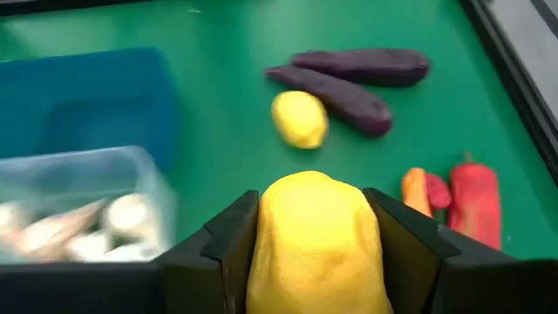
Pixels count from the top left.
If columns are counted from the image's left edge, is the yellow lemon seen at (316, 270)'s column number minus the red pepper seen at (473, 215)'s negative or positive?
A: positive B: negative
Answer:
B: negative
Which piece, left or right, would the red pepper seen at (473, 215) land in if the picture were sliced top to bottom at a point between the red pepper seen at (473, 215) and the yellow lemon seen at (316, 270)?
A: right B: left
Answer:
A: right
